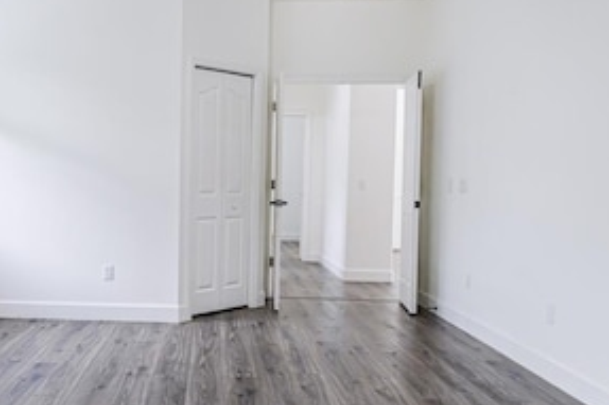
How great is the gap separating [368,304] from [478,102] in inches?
81.8

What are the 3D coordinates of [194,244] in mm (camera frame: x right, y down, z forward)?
(-950, 355, 4577)

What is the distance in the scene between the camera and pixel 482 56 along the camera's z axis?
465 centimetres

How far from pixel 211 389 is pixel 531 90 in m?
2.73

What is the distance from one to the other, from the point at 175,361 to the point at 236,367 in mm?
394

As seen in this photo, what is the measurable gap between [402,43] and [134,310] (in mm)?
3595

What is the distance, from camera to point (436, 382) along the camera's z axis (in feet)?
11.5

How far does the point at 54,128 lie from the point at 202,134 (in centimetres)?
123

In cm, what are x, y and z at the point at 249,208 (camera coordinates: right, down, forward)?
(-55, 6, 510)

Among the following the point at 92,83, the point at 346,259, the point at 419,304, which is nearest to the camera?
the point at 92,83

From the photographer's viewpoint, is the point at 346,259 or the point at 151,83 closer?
the point at 151,83

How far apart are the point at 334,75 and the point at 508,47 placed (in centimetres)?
161

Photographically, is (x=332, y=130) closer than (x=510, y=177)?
No

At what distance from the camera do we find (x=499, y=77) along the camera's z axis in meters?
4.40

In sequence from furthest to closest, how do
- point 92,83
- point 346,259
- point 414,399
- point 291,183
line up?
point 291,183 > point 346,259 > point 92,83 > point 414,399

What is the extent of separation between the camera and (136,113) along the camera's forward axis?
4.32m

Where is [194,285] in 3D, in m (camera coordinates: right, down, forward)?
(-0.95, 0.69, 4.58)

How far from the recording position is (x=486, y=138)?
4577mm

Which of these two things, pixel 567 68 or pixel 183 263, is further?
pixel 183 263

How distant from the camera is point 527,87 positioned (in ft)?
13.3

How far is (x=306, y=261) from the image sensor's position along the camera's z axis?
830cm

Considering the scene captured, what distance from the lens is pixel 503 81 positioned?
14.2 feet

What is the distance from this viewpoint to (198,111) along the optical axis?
4565 mm
